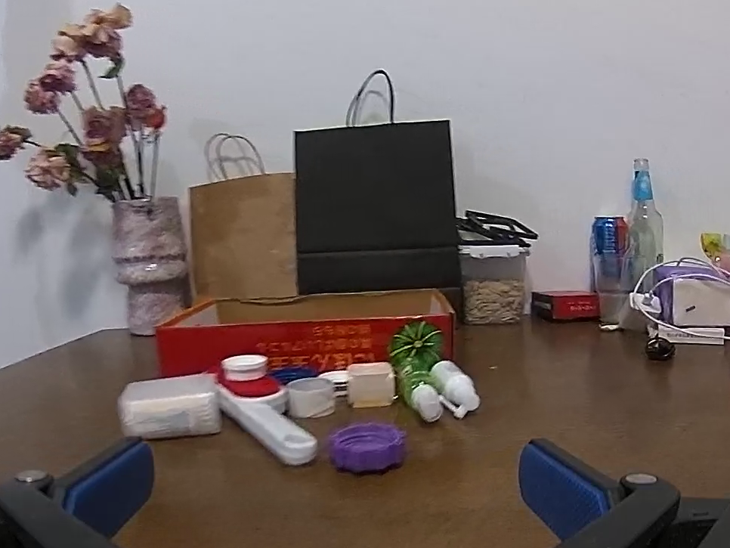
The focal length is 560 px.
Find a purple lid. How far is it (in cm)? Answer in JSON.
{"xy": [366, 449], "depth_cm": 37.1}
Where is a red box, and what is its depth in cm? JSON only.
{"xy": [304, 332], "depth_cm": 58.2}
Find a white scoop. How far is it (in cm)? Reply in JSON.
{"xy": [270, 434], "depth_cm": 41.7}
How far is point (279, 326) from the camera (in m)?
0.58
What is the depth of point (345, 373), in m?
0.57
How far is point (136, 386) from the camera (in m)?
0.48
